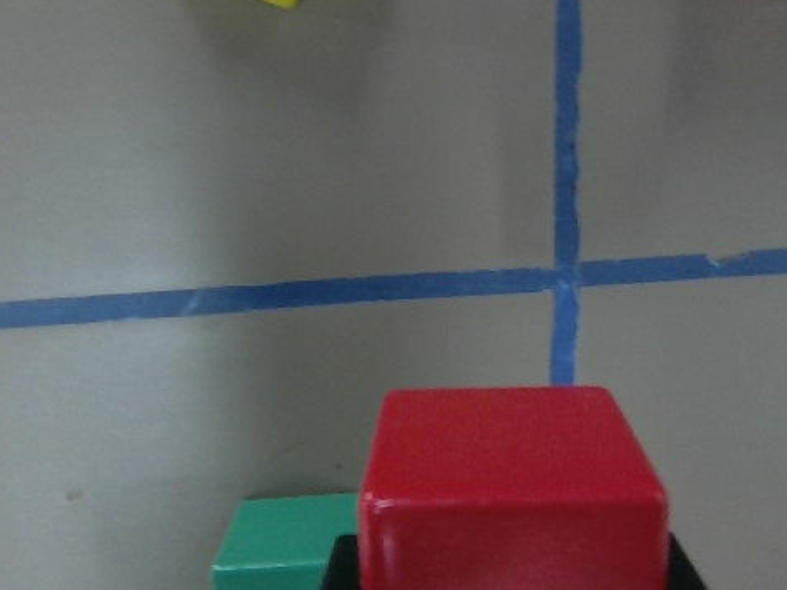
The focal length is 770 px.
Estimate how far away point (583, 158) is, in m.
0.280
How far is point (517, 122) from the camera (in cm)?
27.5
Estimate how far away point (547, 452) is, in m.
0.143
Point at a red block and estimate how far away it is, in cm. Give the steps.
Location: (515, 529)
Edge pixels: (361, 540), (668, 540)
Size in pixels = 668 - 361 = 307 px
Actual size: about 5.1 cm
Distance = focal length * actual size / size in pixels = 770 * 5.1 / 307 = 12.8 cm
